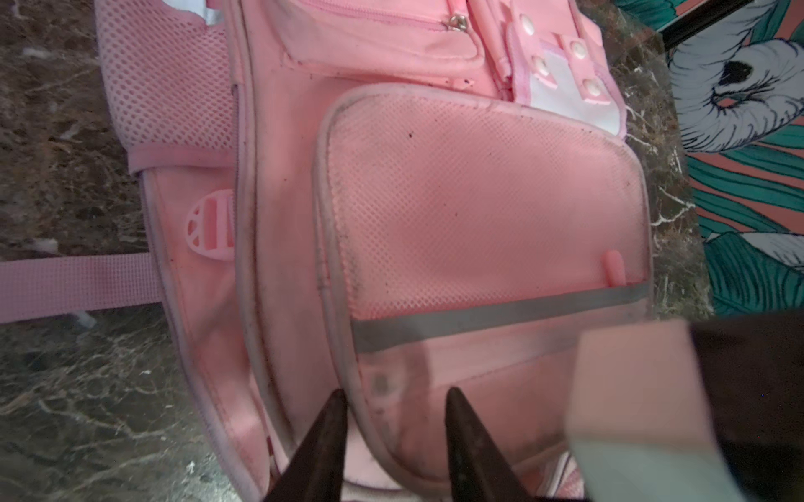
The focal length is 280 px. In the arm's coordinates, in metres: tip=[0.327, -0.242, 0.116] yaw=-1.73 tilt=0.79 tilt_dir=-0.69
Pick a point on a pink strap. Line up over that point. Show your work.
Pink strap: at (78, 283)
Where the gripper would land: (382, 400)
Gap right in the picture ≈ -0.120 m
Gap up in the picture ≈ 0.040 m
Picture right, in the arm's axes = (cos(yaw), sin(yaw)) = (cos(-1.73), sin(-1.73)) = (-0.159, -0.987)
Picture up, in the arm's axes = (-sin(yaw), cos(yaw)) = (0.987, -0.159)
Move = gap right * picture right + gap up * picture up = -0.120 * (-0.159, -0.987) + 0.040 * (0.987, -0.159) = (0.059, 0.112) m
Target = tip + move = (0.327, -0.242) + (0.059, 0.112) = (0.386, -0.130) m
Length of the move = sqrt(0.059^2 + 0.112^2) = 0.127 m
Lined up before the move (within 0.02 m)? 0.127 >= 0.02, so no
